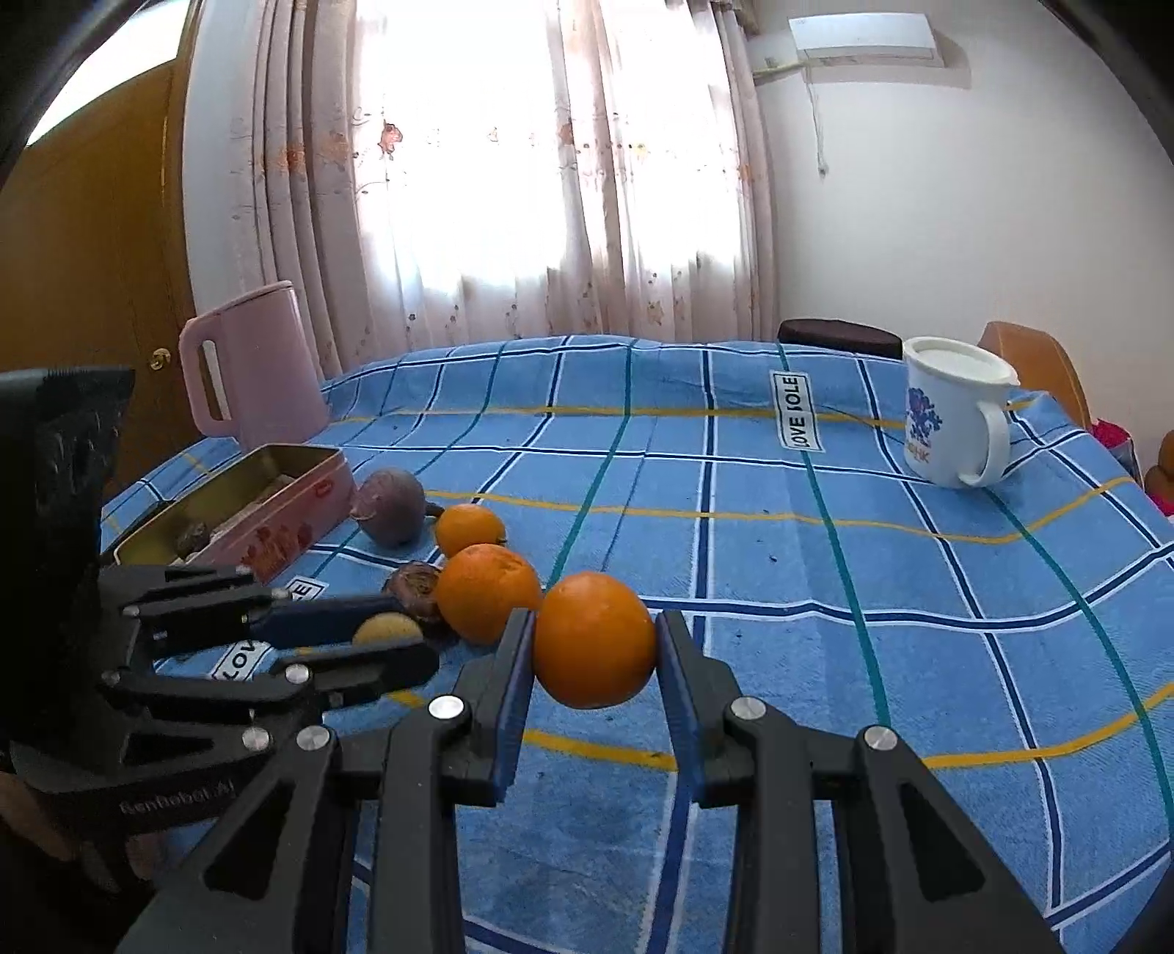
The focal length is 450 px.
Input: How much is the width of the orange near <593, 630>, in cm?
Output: 3.1 centimeters
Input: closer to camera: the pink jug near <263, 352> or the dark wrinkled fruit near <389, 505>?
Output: the dark wrinkled fruit
